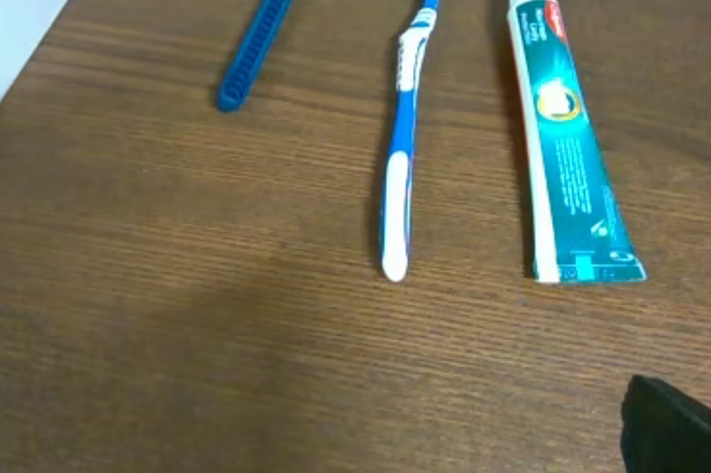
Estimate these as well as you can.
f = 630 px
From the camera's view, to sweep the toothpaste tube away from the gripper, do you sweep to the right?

Yes.

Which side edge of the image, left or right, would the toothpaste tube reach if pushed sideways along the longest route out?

Left.

